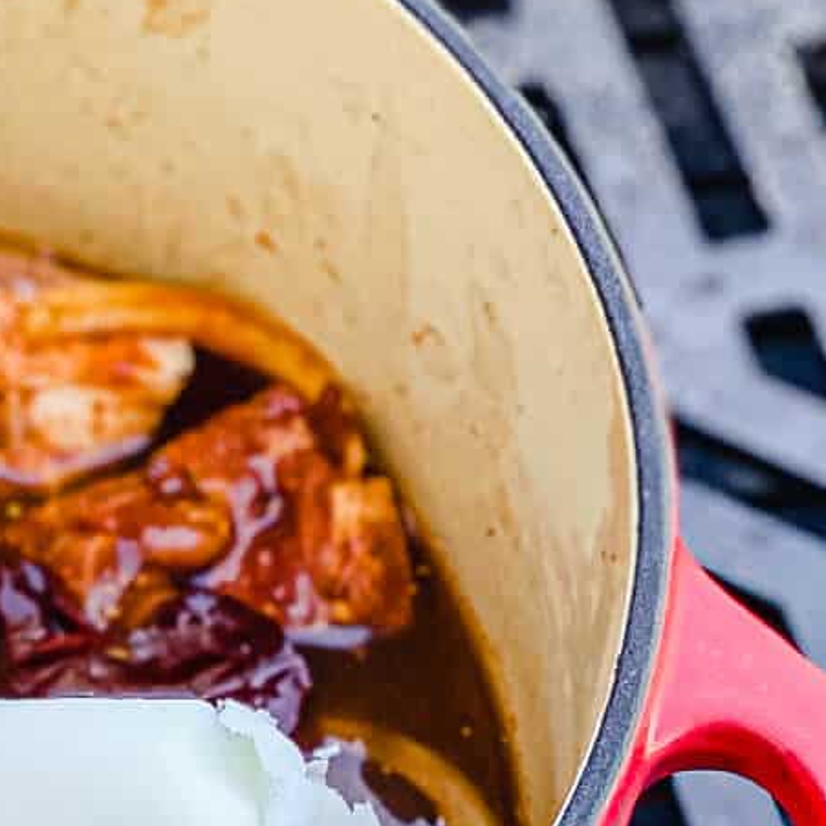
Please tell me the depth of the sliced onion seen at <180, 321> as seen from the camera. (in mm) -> 667 millimetres or so.
